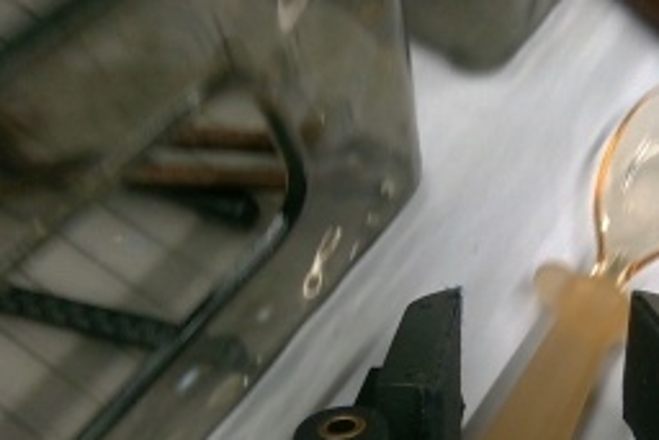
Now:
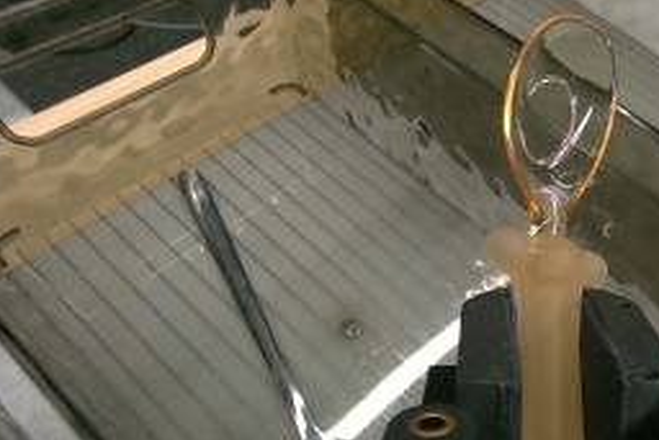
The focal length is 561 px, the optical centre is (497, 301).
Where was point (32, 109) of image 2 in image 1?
out of view
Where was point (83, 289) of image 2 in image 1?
out of view
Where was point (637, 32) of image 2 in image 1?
out of view
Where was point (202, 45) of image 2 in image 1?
out of view
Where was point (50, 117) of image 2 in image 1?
out of view
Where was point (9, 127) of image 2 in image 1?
out of view
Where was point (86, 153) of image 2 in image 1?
out of view
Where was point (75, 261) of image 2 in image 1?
out of view
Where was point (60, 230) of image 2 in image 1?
out of view
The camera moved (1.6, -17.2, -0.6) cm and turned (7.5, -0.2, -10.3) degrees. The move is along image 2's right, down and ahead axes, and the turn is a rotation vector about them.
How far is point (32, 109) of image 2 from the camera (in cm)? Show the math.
Same point in image 1: out of view, so can't triangulate
Depth ≈ 20.1 cm
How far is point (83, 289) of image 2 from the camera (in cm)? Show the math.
Same point in image 1: out of view, so can't triangulate
Depth ≈ 21.3 cm
